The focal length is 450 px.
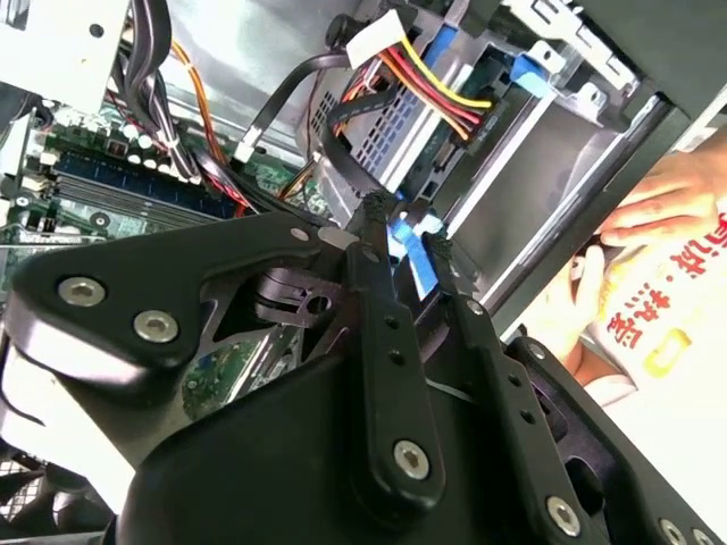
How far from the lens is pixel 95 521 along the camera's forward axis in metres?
0.296

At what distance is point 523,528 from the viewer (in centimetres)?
6.4

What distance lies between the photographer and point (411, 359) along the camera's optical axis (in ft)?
0.274

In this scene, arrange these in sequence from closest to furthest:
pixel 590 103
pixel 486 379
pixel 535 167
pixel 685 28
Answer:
pixel 486 379, pixel 685 28, pixel 590 103, pixel 535 167

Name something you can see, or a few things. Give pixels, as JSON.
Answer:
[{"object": "flat blue wire", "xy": [411, 259]}]

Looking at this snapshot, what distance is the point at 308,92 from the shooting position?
30.5 centimetres

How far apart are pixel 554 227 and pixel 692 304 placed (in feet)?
1.664

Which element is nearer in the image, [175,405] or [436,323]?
[175,405]

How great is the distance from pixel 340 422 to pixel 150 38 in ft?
0.509

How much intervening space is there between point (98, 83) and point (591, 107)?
194mm

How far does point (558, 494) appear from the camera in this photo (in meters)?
0.069

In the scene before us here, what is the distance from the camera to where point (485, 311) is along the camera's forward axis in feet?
0.405

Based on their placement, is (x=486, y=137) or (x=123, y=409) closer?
(x=123, y=409)

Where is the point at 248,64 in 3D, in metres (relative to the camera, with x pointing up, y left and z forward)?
(0.132, 0.073, 0.287)

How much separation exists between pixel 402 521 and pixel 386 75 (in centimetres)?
21.0

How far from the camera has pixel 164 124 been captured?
21.2 centimetres

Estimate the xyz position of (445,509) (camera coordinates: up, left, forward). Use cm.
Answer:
(-3.6, -1.3, 6.7)

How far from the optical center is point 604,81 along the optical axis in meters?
0.188
